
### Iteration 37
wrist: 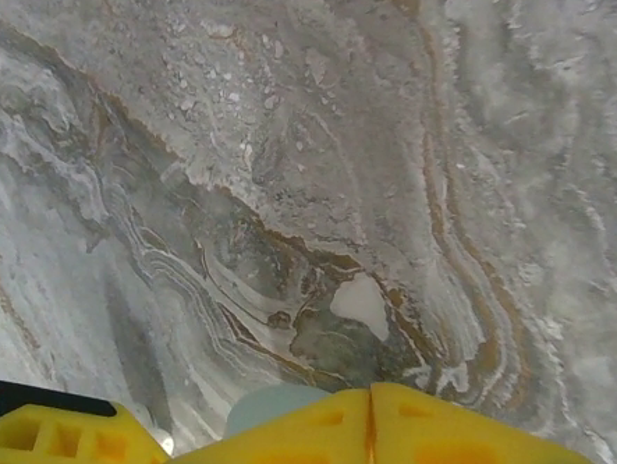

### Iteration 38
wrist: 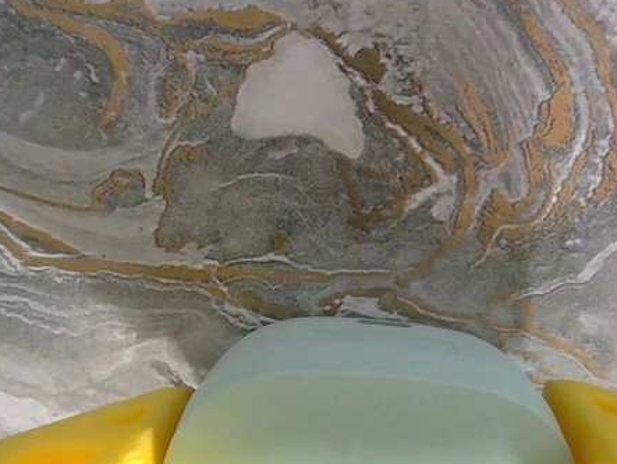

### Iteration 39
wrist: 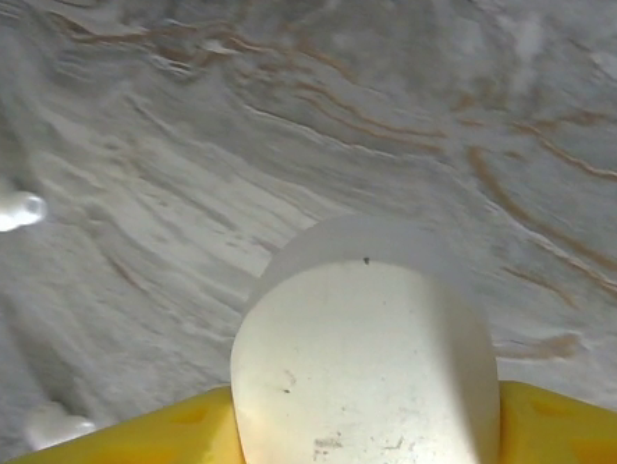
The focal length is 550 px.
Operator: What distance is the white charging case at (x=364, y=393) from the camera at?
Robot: Looks like 77 millimeters.
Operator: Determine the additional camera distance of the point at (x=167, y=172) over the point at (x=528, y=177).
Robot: 57 millimeters more distance.
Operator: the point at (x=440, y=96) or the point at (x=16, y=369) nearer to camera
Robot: The point at (x=440, y=96) is nearer.
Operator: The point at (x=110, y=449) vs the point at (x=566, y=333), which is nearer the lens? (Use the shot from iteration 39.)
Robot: The point at (x=110, y=449) is nearer the lens.
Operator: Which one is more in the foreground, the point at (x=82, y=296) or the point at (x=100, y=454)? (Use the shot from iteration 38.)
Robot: The point at (x=100, y=454) is the nearer one.
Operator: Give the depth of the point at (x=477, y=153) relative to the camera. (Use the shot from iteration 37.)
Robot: About 143 millimeters from the camera.
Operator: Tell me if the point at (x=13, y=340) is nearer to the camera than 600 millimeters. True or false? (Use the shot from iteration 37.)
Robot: True
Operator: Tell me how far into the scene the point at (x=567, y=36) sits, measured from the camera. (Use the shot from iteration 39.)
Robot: Maybe 107 millimeters.
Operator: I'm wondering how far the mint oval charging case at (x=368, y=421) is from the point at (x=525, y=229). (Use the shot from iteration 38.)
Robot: Around 42 millimeters, point to point.
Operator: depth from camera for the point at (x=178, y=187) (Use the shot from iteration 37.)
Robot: Somewhere near 210 millimeters.
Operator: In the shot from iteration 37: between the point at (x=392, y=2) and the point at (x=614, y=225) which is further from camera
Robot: The point at (x=392, y=2), I'd say.
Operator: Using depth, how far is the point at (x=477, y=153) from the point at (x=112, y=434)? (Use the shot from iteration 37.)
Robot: ~140 millimeters
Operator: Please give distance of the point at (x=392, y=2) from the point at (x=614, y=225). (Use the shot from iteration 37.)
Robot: The distance is about 86 millimeters.
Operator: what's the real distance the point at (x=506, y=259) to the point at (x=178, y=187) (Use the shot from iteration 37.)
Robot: Straight line: 124 millimeters.
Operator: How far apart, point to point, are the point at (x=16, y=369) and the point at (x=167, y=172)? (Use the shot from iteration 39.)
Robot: ~133 millimeters
